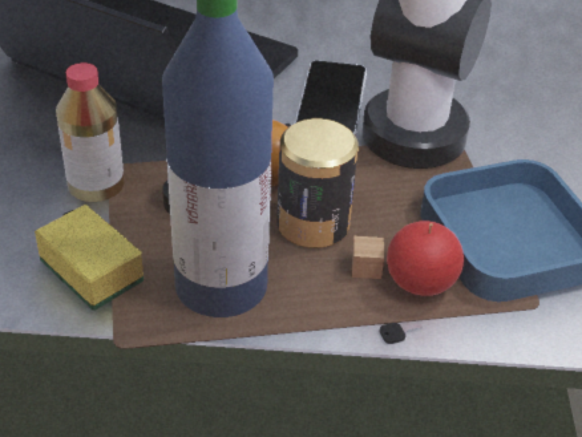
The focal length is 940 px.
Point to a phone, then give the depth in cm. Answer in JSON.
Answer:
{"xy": [332, 93], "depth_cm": 112.9}

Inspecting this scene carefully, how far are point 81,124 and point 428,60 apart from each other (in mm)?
352

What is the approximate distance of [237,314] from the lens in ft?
2.847

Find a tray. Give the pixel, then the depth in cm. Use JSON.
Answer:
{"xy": [517, 229], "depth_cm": 96.7}

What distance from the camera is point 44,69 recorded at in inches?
45.04

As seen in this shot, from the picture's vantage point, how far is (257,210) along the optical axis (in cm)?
79.8

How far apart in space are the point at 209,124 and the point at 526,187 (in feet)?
1.422

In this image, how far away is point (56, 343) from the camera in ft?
2.801

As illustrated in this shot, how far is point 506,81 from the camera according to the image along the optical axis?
3.856ft

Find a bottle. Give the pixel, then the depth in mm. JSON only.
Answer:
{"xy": [89, 137], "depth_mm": 923}

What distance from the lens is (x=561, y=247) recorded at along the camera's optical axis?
94.9 cm

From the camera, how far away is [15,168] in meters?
1.017

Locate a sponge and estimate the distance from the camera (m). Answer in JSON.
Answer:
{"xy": [89, 257], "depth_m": 0.862}

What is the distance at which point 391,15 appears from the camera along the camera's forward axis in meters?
0.952

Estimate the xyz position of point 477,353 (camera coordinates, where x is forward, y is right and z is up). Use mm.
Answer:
(849, 166, -120)

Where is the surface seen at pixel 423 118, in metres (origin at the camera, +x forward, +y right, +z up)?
(1.019, 0.142, 0.107)

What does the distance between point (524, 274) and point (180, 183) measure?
13.08 inches

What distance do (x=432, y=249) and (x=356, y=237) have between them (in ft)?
0.282
